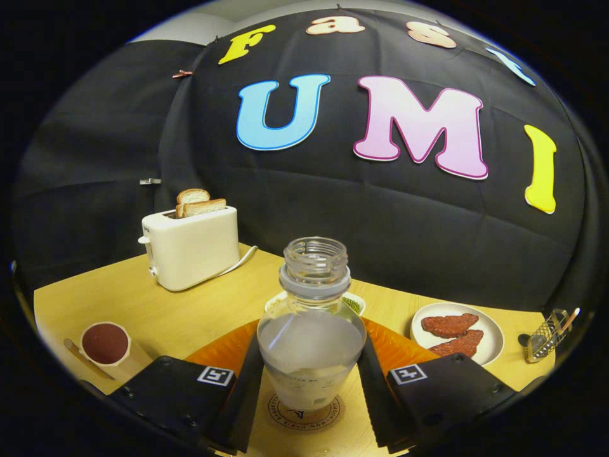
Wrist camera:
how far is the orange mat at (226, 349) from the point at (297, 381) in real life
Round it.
5 cm

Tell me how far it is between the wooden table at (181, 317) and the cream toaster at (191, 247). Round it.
16 cm

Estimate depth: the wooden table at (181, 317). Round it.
29 cm

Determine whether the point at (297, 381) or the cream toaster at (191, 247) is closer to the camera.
the point at (297, 381)

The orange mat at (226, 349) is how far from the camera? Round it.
9 cm

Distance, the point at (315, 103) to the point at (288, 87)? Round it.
13 cm

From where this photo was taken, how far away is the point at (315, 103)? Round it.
49 cm

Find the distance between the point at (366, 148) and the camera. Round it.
47 cm

